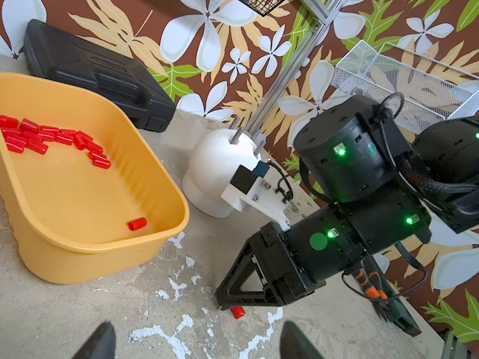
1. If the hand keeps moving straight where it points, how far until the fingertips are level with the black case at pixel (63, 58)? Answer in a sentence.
Counting only the direction the gripper points, the black case at pixel (63, 58) is ahead of the jaw tips by 39.0 cm.
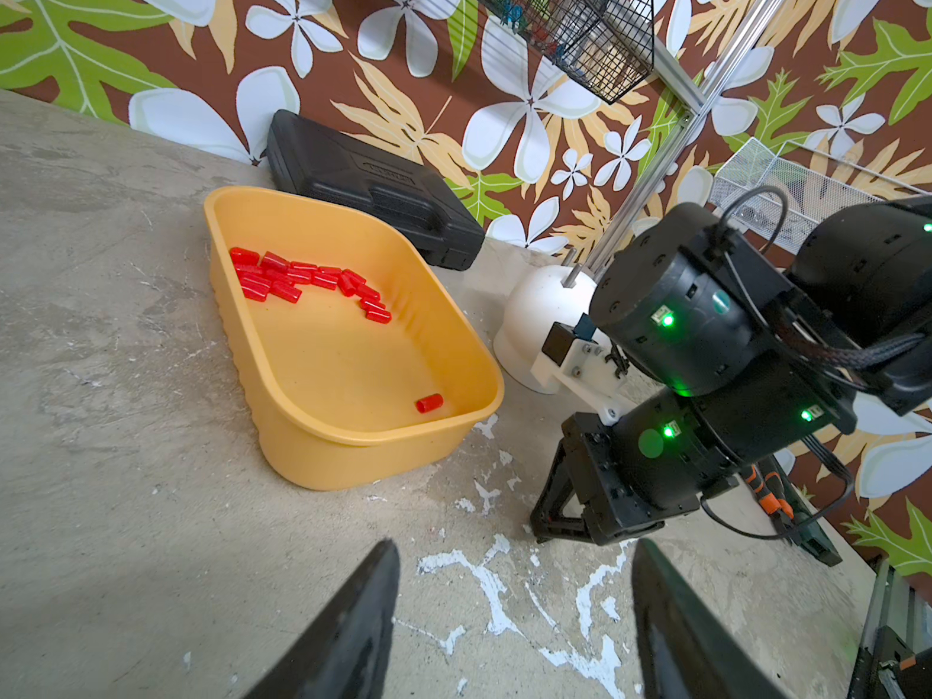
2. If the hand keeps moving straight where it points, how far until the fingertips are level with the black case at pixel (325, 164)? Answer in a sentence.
Counting only the direction the gripper points, the black case at pixel (325, 164) is ahead of the jaw tips by 39.4 cm.
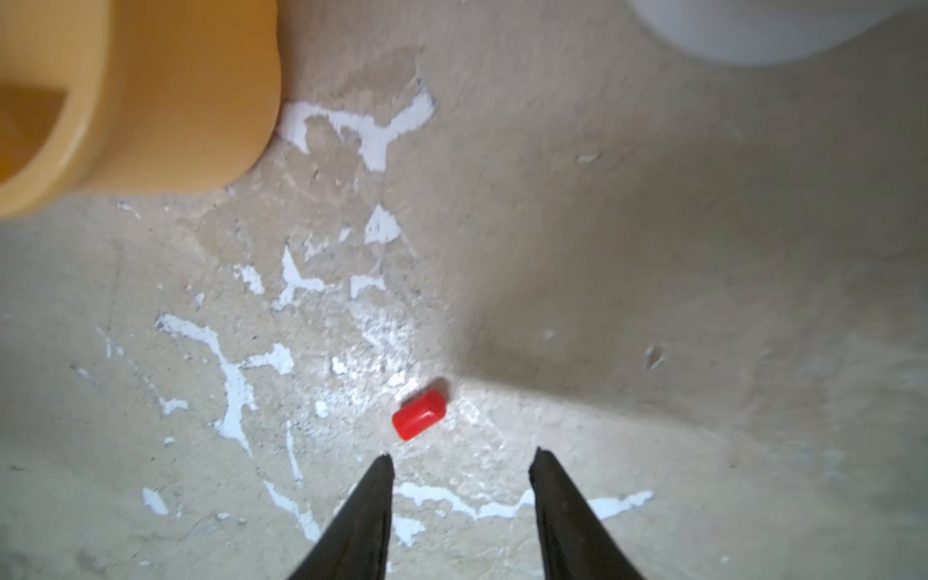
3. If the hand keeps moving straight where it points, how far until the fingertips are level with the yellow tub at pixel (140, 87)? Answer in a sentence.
Counting only the direction the gripper points, the yellow tub at pixel (140, 87) is ahead of the jaw tips by 1.6 cm.
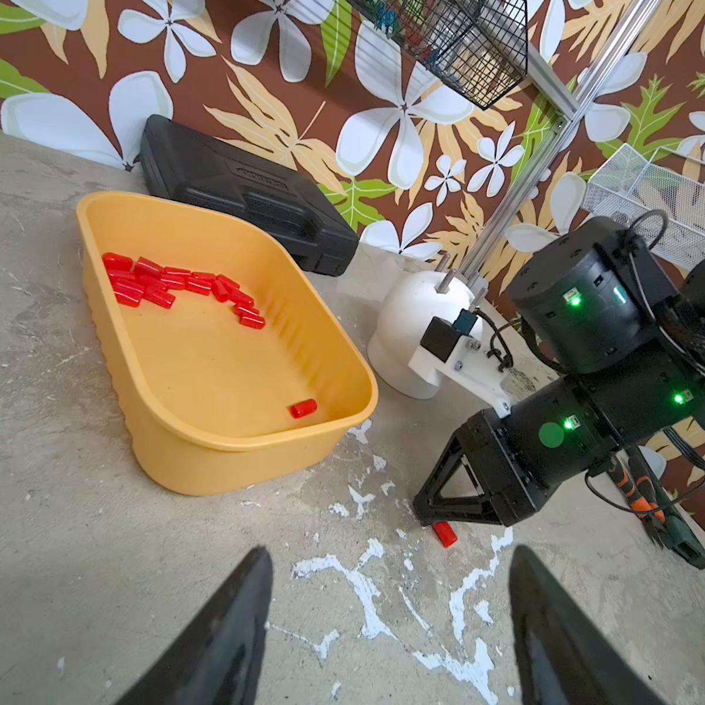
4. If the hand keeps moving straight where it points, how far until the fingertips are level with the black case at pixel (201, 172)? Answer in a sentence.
Counting only the direction the gripper points, the black case at pixel (201, 172) is ahead of the jaw tips by 39.0 cm.
